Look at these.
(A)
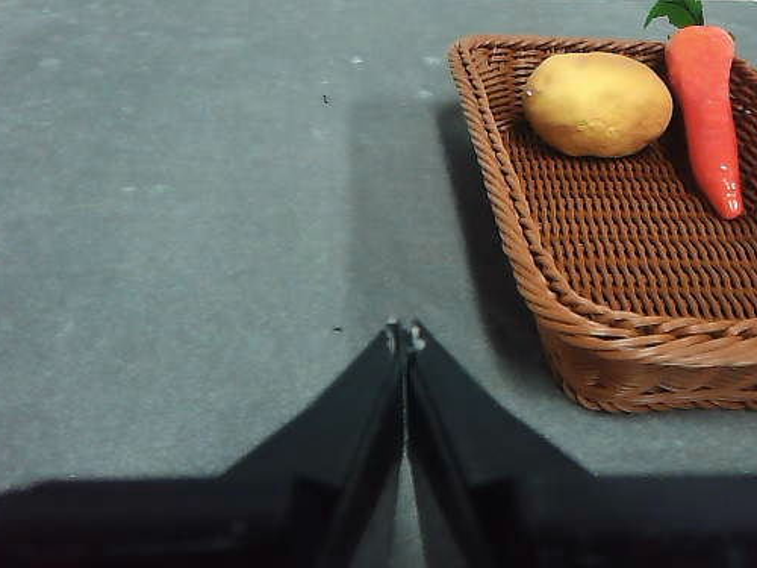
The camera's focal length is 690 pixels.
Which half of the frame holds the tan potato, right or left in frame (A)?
right

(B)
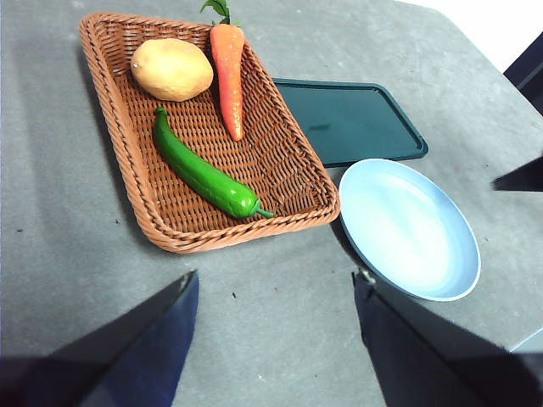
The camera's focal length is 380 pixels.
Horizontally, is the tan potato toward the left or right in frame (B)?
left

